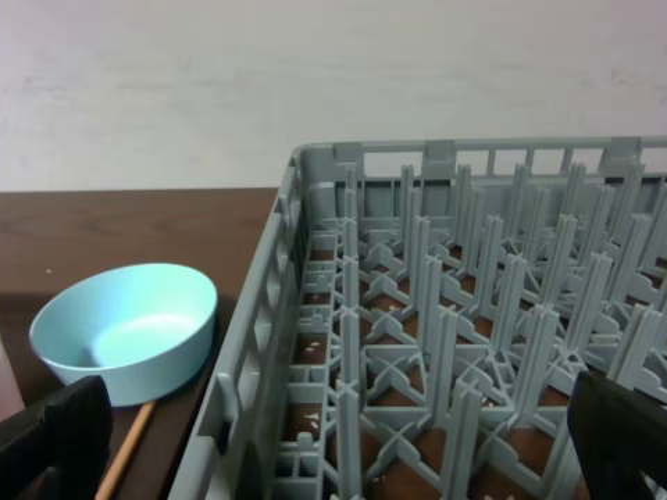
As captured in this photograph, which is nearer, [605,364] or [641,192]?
[605,364]

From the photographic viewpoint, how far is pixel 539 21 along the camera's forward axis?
495 mm

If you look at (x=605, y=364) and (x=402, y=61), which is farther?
(x=402, y=61)

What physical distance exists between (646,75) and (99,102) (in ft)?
2.19

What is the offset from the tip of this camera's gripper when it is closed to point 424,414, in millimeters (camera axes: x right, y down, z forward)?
(55, 67, 181)

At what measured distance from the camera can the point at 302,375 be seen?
313 millimetres

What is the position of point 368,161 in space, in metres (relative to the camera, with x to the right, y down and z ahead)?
(0.038, -0.093, 0.473)

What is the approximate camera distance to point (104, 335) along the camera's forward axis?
0.34m

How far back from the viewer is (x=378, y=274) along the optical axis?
0.39 m

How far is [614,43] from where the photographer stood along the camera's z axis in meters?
0.50

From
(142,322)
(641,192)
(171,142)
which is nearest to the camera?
(142,322)

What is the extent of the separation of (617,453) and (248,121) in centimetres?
55.8

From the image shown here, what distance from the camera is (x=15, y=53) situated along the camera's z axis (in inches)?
21.71

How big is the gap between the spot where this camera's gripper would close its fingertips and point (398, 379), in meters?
0.21

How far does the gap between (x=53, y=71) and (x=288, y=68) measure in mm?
294

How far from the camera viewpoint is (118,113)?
0.58 meters

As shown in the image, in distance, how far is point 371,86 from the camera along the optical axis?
54.2 cm

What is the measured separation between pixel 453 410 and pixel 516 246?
28.3 centimetres

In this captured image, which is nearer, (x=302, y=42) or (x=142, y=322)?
(x=142, y=322)

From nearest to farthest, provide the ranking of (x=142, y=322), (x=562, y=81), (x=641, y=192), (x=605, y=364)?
(x=605, y=364), (x=142, y=322), (x=641, y=192), (x=562, y=81)

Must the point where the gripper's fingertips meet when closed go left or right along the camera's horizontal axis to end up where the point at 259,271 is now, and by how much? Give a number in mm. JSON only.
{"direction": "left", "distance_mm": 45}

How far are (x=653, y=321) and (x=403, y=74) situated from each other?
0.40m

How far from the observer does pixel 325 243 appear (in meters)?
0.47

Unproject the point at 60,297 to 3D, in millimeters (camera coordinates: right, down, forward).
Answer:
(-194, 34, 322)

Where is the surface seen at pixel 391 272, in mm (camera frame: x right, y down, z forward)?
(51, 20, 395)

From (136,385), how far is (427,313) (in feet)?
0.62

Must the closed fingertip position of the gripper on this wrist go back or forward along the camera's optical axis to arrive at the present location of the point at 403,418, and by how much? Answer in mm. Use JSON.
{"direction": "forward", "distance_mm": 182}
